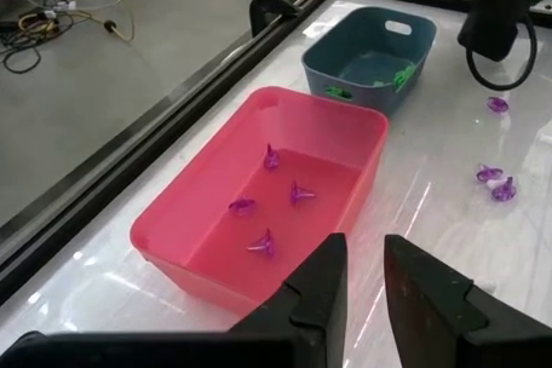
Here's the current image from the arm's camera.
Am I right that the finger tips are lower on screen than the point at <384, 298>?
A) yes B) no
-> B)
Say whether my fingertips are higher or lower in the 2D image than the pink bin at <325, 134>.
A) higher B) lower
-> B)
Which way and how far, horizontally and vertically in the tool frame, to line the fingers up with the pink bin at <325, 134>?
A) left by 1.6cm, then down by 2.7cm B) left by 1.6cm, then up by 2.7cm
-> A)
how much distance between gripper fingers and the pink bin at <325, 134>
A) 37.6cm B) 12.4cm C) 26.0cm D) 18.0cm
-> C)
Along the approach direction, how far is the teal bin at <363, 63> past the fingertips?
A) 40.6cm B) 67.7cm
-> A)
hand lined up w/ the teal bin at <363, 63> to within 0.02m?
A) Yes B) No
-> B)
